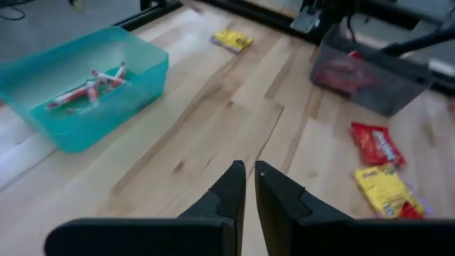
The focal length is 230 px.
**If this image were a map with north pointing up, which of the yellow packet seen at (387, 193) or the red packet seen at (379, 152) would lie further north?**
The red packet.

**Would the red packet seen at (379, 152) survive a crop that discards the right half of the image?**
No.

